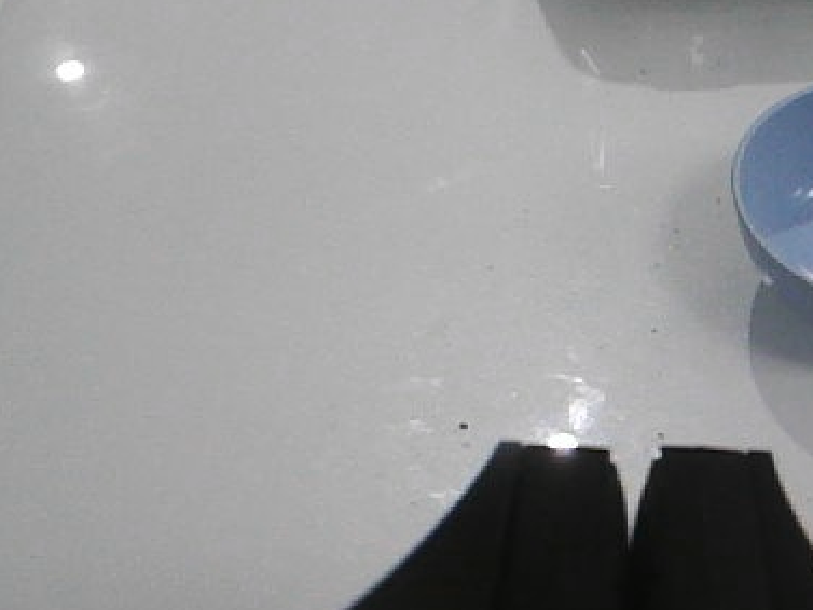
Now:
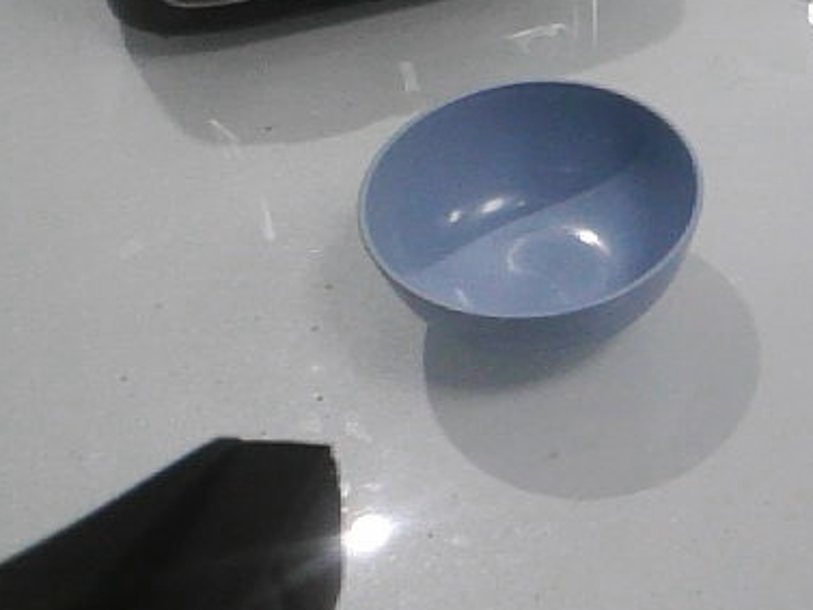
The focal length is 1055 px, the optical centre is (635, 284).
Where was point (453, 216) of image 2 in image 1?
[812, 192]
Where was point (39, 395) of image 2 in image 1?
[418, 266]
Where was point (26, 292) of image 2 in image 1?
[418, 173]
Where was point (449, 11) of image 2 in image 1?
out of view
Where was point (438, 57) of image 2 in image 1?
[808, 35]
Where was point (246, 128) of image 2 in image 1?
[622, 67]
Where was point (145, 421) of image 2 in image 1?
[501, 312]
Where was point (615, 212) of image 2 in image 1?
out of view
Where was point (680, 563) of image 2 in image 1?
out of view
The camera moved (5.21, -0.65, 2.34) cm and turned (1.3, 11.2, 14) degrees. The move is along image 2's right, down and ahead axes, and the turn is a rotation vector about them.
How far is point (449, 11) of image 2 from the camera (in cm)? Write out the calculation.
In image 1: out of view, so can't triangulate
Depth ≈ 59.2 cm
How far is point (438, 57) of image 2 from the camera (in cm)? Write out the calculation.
In image 1: (808, 35)
Lens distortion: small
Without the rotation = (808, 35) rotated by (-1.3, -11.2, -14) degrees = (540, 53)
Shift in x = 540 - 438 = 102 px
Pixels from centre = 540 - 635 = -95 px
Depth = (focal length × move right - pixels from centre × move ahead) / shift = (1055 × 5.21 - (-95) × 2.34) / 102 = (5496.55 - (-222.3)) / 102 = 5718.85 / 102 = 56.1 cm
